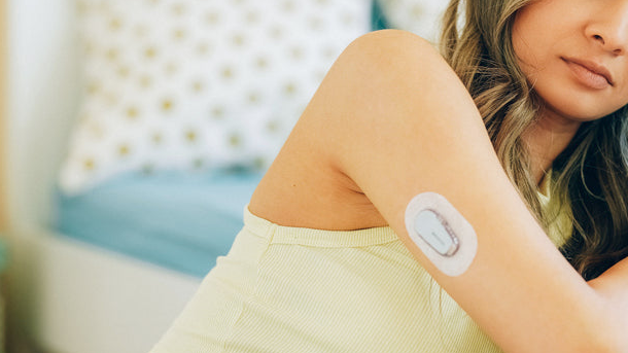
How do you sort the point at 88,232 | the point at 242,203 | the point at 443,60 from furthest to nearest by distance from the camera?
the point at 88,232
the point at 242,203
the point at 443,60

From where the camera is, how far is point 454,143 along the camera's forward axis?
2.98 feet

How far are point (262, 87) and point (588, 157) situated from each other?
1149 millimetres

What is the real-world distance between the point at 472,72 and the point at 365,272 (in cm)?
21

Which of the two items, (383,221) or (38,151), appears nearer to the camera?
(383,221)

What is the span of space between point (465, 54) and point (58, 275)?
141 cm

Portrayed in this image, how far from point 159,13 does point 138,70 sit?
0.42 ft

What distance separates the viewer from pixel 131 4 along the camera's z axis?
7.55ft

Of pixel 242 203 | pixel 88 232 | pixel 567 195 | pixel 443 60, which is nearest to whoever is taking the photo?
pixel 443 60

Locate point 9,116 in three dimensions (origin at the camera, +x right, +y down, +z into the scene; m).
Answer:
(-0.65, -0.13, 2.44)

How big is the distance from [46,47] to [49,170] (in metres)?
0.26

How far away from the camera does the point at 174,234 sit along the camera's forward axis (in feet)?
6.03

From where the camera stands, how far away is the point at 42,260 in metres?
2.36

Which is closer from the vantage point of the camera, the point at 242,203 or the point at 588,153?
the point at 588,153

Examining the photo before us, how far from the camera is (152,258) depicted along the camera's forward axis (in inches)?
75.1

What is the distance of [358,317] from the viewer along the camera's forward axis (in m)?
1.00

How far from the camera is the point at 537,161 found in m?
1.10

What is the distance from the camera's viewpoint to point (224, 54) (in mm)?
2240

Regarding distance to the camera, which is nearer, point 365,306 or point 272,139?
point 365,306

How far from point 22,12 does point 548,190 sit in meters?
1.61

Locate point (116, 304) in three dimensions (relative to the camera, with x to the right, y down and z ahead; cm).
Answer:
(-35, 23, 199)

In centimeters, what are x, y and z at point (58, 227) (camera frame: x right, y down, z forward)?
(-54, 11, 237)

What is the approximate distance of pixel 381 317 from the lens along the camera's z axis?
999 mm
